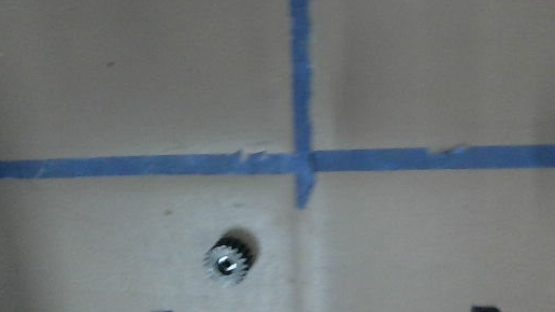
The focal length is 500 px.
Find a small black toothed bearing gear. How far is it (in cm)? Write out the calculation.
Position in the image: (228, 260)
Opposite edges: (210, 248), (246, 272)
Span in the image = sqrt((246 - 210)**2 + (272 - 248)**2) = 43 px
Physical span ~ 2.3 cm
Distance from the camera = focal length * physical span / span in the image = 500 * 2.3 / 43 = 26.7 cm
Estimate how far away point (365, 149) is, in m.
0.247
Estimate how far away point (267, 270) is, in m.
0.270
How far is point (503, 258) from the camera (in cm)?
24.6
